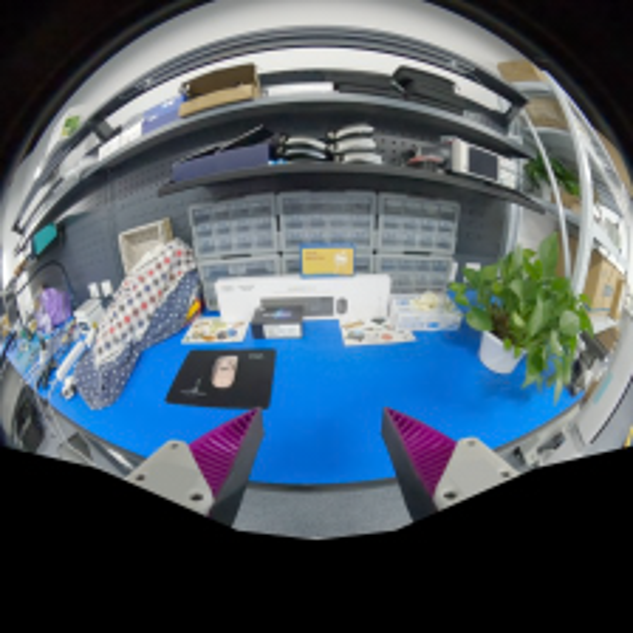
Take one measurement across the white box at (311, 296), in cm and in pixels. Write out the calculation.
True span ≈ 53.2 cm
Edge pixels: (219, 299), (388, 295)
Span in pixels = √((388 - 219)² + (299 - 295)²) = 169 px
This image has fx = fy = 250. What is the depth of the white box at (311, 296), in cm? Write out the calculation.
Depth = focal length · true span / span in pixels = 250 · 53.2 / 169 = 78.7 cm
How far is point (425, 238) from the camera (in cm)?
71.2
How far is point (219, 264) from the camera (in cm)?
75.7
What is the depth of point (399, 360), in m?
0.60
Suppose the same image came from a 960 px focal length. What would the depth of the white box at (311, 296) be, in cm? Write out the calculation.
Depth = focal length · true span / span in pixels = 960 · 53.2 / 169 = 302.2 cm
